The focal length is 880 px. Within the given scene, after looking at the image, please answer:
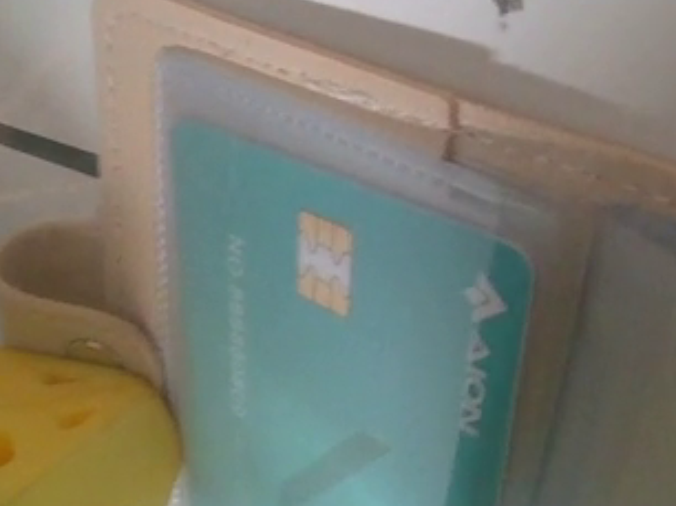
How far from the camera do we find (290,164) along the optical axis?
10.2 centimetres

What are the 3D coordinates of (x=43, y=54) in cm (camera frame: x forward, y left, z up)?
(13.8, 4.5, 3.0)

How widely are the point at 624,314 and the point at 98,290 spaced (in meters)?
0.095

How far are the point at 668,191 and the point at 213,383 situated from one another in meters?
0.071

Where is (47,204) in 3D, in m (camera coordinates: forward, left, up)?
(0.151, 0.049, 0.008)

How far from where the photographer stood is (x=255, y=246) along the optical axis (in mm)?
110

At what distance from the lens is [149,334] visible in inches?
5.34

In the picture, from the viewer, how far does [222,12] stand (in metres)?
0.110

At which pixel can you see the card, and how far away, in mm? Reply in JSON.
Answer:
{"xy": [347, 398], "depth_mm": 105}

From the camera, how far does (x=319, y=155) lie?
99 mm

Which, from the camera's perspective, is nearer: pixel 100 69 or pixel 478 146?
pixel 478 146

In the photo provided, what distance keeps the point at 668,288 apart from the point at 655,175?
0.035 ft

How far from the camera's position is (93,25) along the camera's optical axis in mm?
127

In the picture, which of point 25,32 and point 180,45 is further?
point 25,32

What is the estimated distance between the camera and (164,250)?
12.6 centimetres

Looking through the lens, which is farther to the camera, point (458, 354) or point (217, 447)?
point (217, 447)

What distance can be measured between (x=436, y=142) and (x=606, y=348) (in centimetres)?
2.8

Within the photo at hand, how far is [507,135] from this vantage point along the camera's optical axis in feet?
0.286
